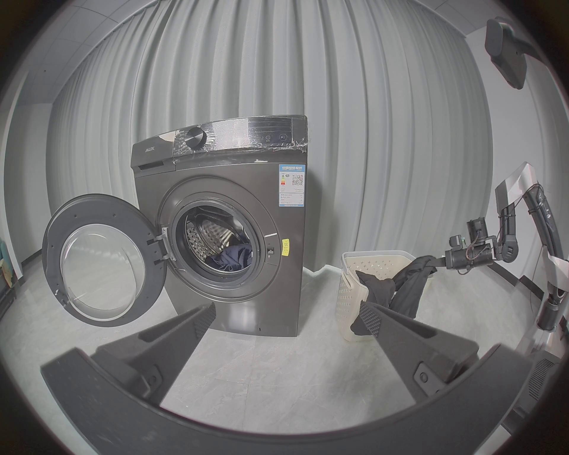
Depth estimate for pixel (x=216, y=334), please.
0.614 metres
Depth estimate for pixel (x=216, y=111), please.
0.760 metres
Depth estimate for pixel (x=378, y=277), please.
0.715 metres
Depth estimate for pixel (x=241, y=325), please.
0.597 metres
